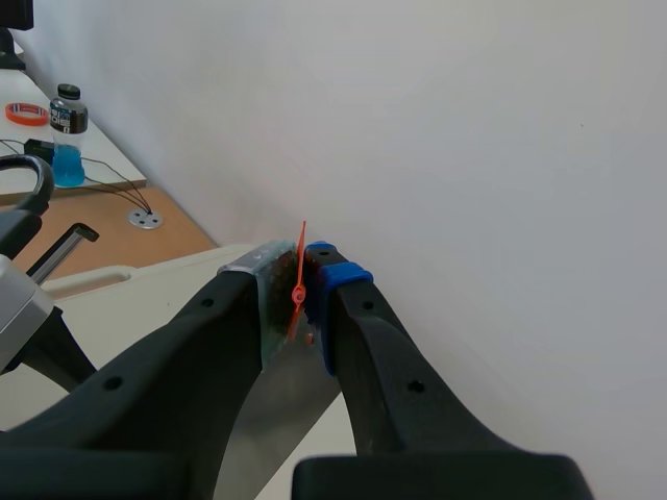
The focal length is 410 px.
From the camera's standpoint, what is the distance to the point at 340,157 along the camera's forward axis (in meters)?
0.705

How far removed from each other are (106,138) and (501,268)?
42.43 inches

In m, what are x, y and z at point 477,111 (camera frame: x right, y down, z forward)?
(0.188, -0.185, 0.554)

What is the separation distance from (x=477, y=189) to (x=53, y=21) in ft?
4.362

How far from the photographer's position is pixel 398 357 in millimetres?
72

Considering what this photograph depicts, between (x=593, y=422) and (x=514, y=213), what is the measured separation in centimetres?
31.5

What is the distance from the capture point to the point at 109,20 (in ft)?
3.307

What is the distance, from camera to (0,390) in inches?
14.16

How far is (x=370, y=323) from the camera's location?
3.20 inches

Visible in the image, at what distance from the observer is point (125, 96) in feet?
3.450

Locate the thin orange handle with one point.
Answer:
(300, 261)

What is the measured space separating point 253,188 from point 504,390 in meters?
0.600

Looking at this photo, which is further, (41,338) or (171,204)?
(171,204)

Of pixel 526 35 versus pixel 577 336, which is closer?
pixel 526 35

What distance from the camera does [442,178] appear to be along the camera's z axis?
60.7 cm

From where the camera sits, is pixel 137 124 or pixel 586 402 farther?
pixel 137 124

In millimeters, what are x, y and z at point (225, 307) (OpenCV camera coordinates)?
(-24, 13, 86)

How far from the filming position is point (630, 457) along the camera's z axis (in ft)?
1.795
